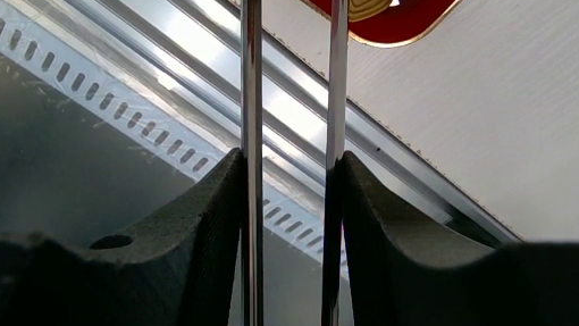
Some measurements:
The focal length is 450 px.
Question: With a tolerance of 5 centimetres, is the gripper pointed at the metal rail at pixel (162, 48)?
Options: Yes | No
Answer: No

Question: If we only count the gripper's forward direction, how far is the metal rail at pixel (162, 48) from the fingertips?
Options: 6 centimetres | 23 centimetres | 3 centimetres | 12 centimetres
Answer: 12 centimetres

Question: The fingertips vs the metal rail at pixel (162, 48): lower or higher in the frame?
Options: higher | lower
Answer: lower

